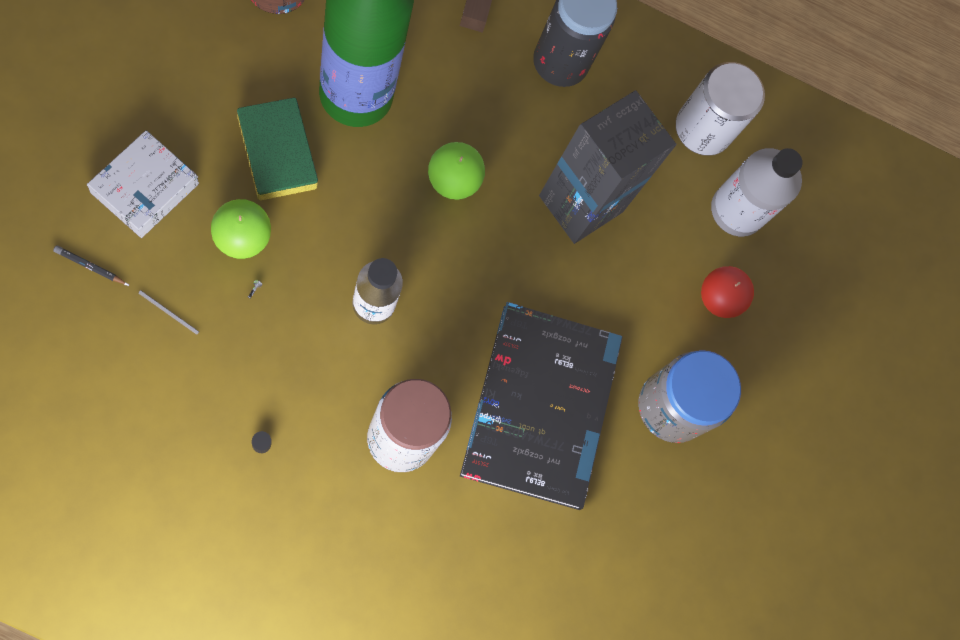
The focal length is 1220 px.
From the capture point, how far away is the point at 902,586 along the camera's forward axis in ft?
4.571

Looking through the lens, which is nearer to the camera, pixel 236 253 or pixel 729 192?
pixel 236 253

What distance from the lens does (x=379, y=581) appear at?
4.269 ft

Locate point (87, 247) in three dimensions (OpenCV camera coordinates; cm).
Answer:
(-43.3, -8.0, 134.4)

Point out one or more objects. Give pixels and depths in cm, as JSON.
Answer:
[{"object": "sponge", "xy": [277, 148], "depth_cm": 138.3}, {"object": "can", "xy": [720, 108], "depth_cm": 139.1}]

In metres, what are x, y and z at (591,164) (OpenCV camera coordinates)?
(0.117, -0.163, 1.279)

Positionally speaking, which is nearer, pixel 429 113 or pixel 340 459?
pixel 340 459

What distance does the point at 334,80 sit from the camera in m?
1.339

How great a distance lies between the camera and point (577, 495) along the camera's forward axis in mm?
1341

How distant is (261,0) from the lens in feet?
4.680

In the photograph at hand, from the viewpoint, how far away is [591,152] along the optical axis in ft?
4.146

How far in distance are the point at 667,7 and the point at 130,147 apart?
1.413 m

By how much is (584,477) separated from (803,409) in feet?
0.935

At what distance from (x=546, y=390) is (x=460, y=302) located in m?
0.142

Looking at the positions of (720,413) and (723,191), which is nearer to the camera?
(720,413)

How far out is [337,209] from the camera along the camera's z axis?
140.2 cm

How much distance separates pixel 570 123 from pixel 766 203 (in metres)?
0.261

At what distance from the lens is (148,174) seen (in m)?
1.346
